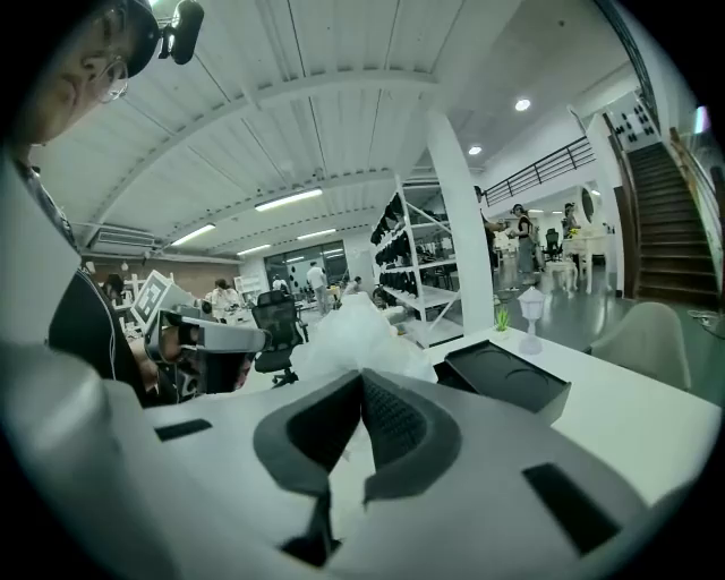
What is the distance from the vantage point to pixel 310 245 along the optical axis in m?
4.58

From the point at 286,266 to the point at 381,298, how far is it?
109.05 inches

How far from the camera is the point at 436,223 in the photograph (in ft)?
5.32

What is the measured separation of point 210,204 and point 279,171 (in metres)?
1.49

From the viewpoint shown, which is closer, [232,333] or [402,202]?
[232,333]

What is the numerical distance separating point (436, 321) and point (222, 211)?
4.04m

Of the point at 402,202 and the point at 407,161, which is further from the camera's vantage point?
the point at 407,161

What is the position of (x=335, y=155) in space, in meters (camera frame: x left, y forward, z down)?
(0.390, 2.163, -1.956)

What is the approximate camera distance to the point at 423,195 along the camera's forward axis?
71.51 inches

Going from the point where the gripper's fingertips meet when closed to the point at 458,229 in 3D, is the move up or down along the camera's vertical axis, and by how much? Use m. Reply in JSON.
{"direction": "up", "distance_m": 0.623}

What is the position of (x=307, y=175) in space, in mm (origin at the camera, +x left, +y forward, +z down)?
(911, 2489, -1876)

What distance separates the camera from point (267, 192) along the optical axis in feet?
8.67

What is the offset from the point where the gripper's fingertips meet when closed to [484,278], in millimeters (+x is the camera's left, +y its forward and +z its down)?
(-1169, 1322, -141)

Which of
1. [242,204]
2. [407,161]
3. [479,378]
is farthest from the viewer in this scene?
[242,204]

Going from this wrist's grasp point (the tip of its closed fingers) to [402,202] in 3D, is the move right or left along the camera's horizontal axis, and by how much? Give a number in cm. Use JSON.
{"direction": "right", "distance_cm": 41.1}

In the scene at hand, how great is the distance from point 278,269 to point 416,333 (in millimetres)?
4100

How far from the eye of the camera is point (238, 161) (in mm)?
1654

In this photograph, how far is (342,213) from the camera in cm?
428.9

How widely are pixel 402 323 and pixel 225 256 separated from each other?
521.1 cm

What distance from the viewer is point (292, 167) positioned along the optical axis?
2171 mm

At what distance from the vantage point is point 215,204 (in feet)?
7.76

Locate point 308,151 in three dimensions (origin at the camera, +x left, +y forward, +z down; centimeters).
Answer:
(73.2, 192.7, -186.7)

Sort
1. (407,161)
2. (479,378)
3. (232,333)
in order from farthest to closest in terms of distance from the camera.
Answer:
1. (407,161)
2. (479,378)
3. (232,333)

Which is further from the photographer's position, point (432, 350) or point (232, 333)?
point (432, 350)

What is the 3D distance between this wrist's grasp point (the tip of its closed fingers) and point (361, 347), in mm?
19

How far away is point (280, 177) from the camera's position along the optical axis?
2.33 m

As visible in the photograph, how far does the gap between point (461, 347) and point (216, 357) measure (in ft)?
2.09
